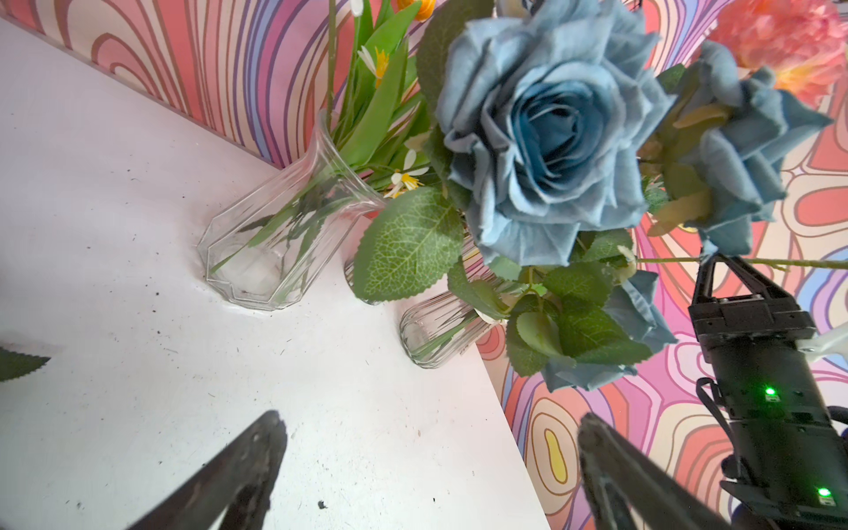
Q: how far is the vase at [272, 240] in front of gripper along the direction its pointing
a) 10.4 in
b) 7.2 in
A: b) 7.2 in
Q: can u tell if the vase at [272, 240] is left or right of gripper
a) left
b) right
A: a) left
